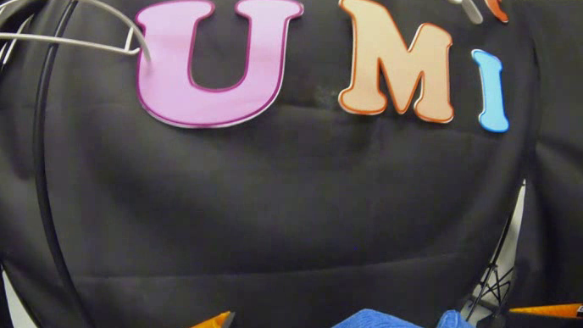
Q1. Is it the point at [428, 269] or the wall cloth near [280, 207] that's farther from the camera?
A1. point at [428, 269]

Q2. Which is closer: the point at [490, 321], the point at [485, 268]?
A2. point at [485, 268]

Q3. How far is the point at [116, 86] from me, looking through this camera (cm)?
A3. 41.1

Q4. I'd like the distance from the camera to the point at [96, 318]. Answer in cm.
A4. 43.1

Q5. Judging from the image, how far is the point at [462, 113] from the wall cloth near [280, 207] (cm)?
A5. 53.8

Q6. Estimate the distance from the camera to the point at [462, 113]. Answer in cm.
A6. 60.2

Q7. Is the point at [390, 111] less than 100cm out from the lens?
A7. Yep

